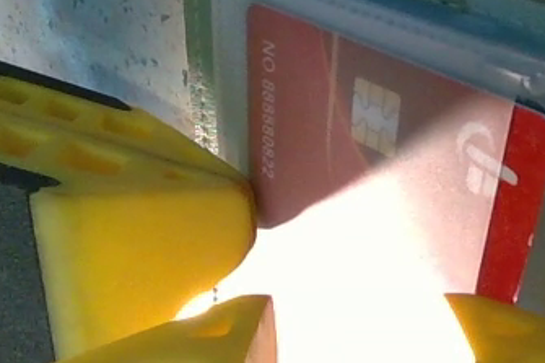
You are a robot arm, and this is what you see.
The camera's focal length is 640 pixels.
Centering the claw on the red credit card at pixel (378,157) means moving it 0.003 m right and 0.021 m up.
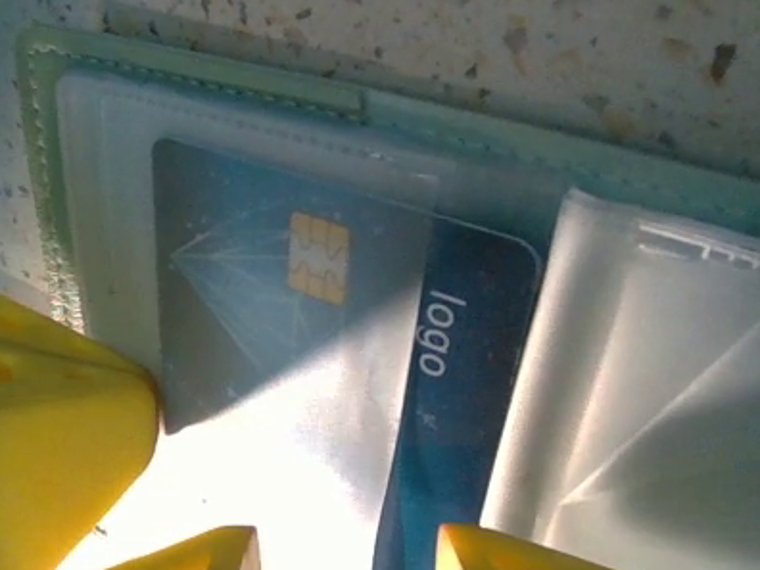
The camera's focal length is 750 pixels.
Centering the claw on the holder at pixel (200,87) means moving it 0.020 m left and 0.051 m up.
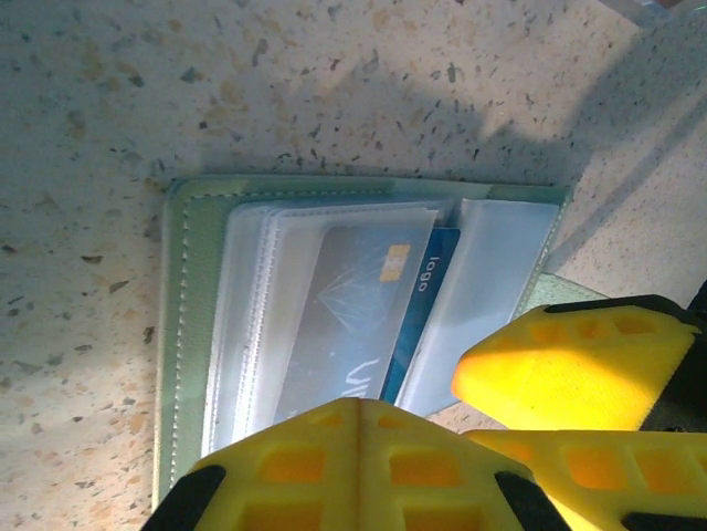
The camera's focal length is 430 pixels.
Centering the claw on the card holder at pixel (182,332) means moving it 0.038 m left and 0.018 m up.
